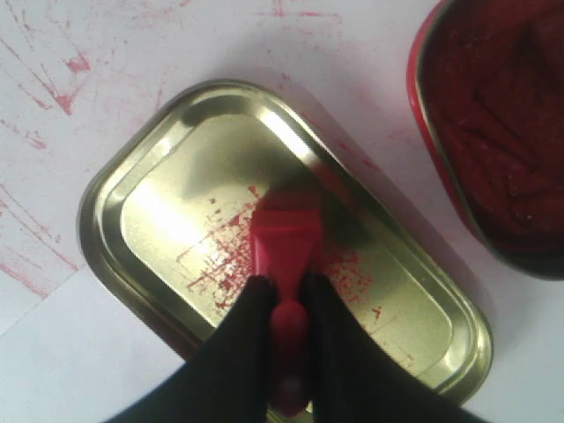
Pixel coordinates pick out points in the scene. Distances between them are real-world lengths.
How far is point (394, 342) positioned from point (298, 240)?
64 millimetres

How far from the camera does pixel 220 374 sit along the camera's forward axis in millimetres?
72

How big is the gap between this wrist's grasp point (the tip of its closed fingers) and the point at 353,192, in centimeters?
4.2

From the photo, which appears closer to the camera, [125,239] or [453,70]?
[453,70]

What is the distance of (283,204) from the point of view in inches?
5.57

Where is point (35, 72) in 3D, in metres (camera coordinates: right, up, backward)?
(-0.076, 0.037, -0.137)

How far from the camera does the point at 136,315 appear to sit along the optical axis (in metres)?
0.16

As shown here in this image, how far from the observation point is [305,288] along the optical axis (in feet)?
0.35

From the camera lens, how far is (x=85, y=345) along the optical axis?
0.17 m

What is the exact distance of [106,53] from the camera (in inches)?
5.25

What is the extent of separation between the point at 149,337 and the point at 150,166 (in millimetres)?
66

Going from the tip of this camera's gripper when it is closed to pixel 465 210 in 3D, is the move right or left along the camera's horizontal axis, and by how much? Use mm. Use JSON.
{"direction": "right", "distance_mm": 47}

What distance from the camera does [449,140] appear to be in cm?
12.0

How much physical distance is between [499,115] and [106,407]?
17.4cm

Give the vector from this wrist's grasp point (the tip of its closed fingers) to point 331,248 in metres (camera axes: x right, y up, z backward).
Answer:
(0.015, 0.013, -0.025)

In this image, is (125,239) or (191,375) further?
(125,239)

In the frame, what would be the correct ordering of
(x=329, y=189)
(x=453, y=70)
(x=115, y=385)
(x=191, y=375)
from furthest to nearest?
(x=115, y=385)
(x=329, y=189)
(x=453, y=70)
(x=191, y=375)

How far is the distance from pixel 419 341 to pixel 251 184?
7.9 cm

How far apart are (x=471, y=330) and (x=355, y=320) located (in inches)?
2.88

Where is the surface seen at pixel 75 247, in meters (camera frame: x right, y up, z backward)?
(-0.072, -0.020, -0.154)

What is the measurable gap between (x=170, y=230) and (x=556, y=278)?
11.5cm

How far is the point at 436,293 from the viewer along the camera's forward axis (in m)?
0.14

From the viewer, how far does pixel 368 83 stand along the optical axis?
130 millimetres

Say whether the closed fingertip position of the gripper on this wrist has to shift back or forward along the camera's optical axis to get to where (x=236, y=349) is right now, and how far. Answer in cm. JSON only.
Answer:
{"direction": "back", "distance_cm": 3.9}

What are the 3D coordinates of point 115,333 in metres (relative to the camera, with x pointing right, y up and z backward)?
(-0.062, -0.053, -0.163)

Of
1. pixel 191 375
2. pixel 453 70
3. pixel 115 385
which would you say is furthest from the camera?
pixel 115 385

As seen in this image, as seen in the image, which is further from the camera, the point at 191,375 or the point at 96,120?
the point at 96,120
